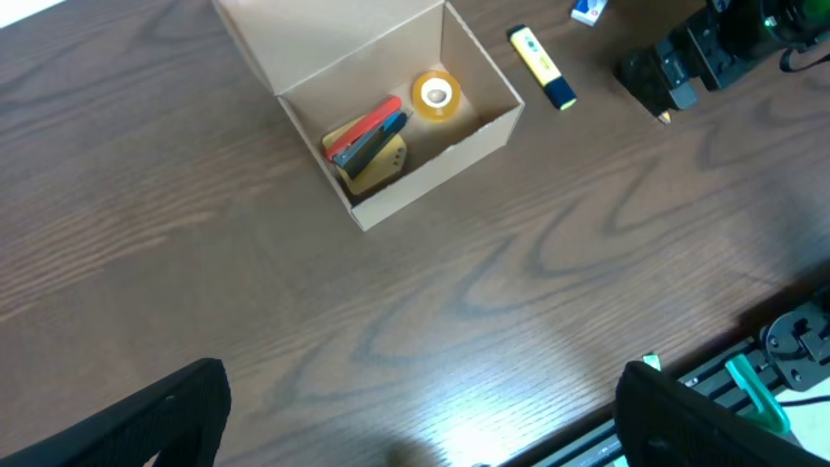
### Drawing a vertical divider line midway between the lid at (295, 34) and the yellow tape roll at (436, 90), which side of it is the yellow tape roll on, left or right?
right

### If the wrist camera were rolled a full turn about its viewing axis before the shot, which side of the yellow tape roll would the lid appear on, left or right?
left

